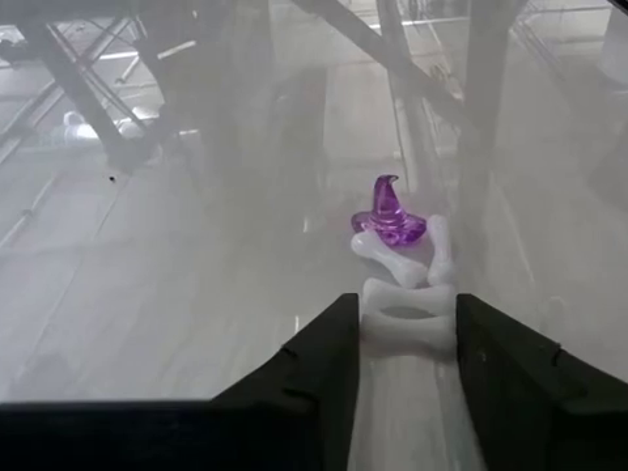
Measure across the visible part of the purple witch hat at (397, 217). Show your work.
Physical size ≈ 1.8 cm
Endpoints: (373, 202), (422, 234)
Apparent size = sqrt((422 - 373)^2 + (234 - 202)^2) = 59 px
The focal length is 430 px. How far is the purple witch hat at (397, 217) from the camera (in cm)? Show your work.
Depth = focal length * physical size / apparent size = 430 * 1.8 / 59 = 13.1 cm
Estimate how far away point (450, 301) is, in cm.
11.1
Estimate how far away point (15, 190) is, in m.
0.166
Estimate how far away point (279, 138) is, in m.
0.176
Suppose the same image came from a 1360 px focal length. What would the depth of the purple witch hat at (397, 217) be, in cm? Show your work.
Depth = focal length * physical size / apparent size = 1360 * 1.8 / 59 = 41.5 cm
